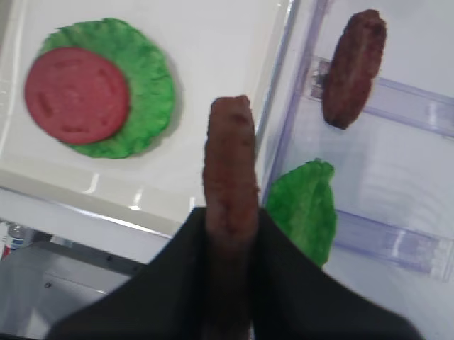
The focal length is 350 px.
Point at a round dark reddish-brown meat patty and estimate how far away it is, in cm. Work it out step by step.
Location: (228, 170)
Endpoints: (205, 217), (258, 218)
Size in pixels = sqrt((258 - 205)**2 + (218 - 217)**2) = 53 px
Physical size ~ 1.5 cm
Depth = focal length * physical size / size in pixels = 350 * 1.5 / 53 = 9.9 cm
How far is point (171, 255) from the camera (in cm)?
8.6
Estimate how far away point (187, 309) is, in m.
0.065
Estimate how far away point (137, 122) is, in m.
0.299
